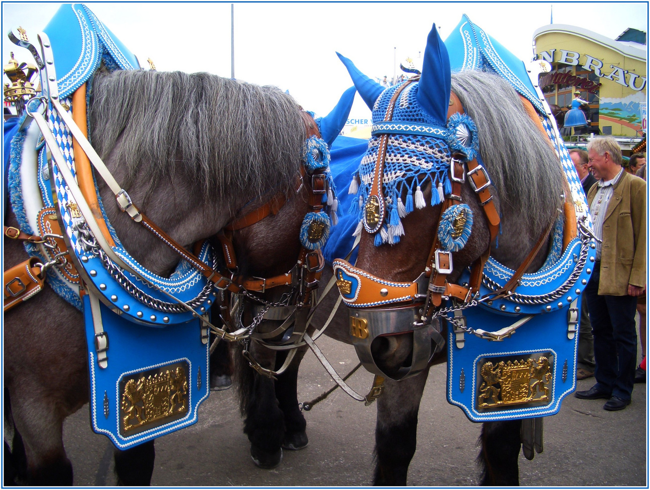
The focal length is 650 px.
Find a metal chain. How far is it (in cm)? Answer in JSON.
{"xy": [130, 286], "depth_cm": 207.9}
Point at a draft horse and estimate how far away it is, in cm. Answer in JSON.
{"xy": [414, 237], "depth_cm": 211.0}
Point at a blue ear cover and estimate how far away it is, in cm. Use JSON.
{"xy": [435, 78], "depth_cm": 208.7}
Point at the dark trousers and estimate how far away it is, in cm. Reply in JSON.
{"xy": [613, 339], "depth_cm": 430.8}
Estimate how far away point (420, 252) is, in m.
2.121
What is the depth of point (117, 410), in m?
2.132
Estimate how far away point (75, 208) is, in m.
2.026
